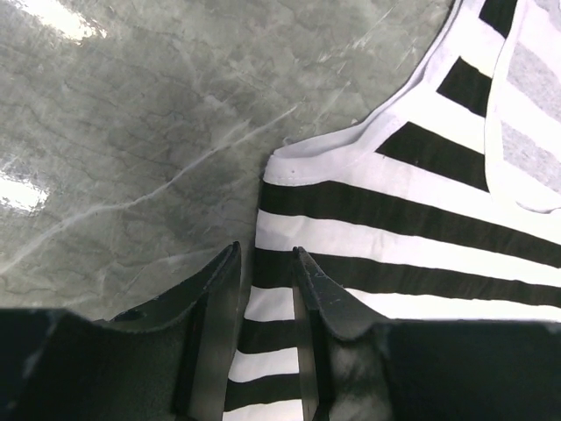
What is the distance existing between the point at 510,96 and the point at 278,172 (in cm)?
15.5

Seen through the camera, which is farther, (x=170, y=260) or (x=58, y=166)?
(x=170, y=260)

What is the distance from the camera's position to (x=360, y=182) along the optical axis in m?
0.172

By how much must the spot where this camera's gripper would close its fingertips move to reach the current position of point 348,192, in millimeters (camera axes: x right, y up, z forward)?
(40, 28, 21)

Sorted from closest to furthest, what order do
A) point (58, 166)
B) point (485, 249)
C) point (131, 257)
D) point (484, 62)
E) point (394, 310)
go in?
point (58, 166), point (131, 257), point (484, 62), point (394, 310), point (485, 249)

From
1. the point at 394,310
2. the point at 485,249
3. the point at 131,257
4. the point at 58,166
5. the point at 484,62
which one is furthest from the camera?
the point at 485,249

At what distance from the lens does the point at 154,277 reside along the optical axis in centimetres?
14.6

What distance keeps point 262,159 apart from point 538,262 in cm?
26.6

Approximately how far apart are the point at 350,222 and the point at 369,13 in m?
0.097

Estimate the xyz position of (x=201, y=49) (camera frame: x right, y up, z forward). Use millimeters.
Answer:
(-28, 59, 124)

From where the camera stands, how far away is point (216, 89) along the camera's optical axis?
5.15 inches

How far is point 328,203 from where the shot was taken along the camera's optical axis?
6.61 inches

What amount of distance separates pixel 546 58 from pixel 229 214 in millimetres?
211

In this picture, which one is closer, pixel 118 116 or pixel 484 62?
pixel 118 116

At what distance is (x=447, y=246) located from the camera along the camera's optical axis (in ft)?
0.721

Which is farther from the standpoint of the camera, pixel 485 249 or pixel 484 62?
pixel 485 249

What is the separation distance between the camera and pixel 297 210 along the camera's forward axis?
16.2 centimetres

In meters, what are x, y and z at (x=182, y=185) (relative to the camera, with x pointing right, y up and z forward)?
(-0.039, 0.011, 0.138)

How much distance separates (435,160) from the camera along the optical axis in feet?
0.622

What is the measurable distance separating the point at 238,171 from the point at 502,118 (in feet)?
0.550

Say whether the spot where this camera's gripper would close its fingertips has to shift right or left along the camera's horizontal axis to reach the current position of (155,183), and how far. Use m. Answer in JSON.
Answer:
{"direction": "left", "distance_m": 0.042}

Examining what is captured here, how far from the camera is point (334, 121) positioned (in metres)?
0.157

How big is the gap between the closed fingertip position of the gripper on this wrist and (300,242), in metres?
0.027

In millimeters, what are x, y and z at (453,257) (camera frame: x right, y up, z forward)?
(115, -30, 226)

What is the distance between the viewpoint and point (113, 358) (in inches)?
1.74

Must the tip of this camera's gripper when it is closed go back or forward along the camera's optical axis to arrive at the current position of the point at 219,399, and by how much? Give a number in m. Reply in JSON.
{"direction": "back", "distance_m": 0.049}
